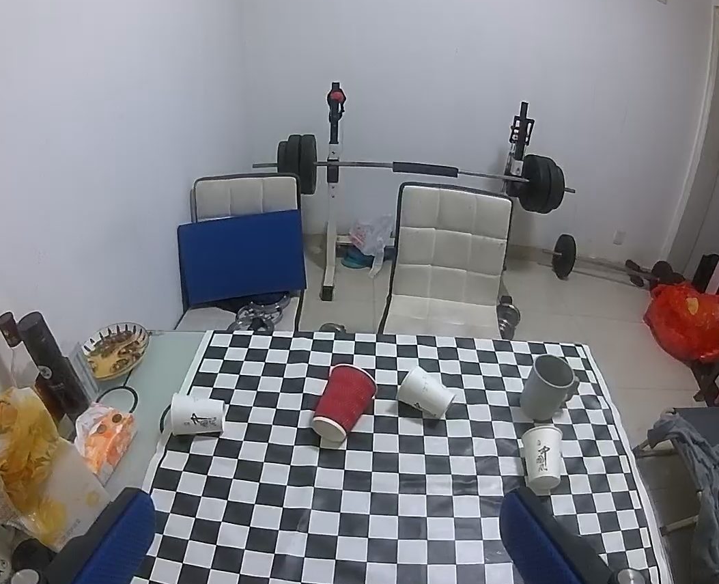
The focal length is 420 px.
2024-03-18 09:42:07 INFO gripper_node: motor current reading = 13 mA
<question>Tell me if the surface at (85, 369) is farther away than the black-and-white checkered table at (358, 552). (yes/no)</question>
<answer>Yes</answer>
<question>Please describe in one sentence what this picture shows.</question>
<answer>The picture shows a table with a black-and-white checkered covering that holds several cups, with white chairs and a barbell on a rack behind it.</answer>
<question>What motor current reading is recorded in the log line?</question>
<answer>It is 13 mA.</answer>
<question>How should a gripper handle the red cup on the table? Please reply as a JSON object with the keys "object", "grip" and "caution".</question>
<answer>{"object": "red cup", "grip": "close gently around the middle of the cup's body", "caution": "avoid squeezing hard, as the cup may crush"}</answer>
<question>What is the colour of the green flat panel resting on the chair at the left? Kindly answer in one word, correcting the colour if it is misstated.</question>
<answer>Blue</answer>
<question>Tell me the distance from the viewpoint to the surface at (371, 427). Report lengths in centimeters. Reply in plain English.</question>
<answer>The distance from the camera to the surface at (371, 427) is 69.6 centimeters.</answer>
